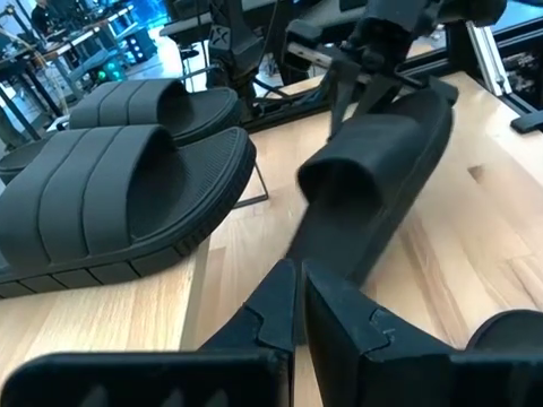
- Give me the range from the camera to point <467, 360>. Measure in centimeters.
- 3.6 centimeters
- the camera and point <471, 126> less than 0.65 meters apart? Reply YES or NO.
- YES
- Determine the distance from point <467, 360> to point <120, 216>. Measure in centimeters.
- 17.4 centimeters
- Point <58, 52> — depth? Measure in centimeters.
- 417.7 centimeters
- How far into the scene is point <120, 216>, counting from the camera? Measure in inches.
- 7.2 inches
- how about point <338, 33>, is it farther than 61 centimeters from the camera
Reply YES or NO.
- YES
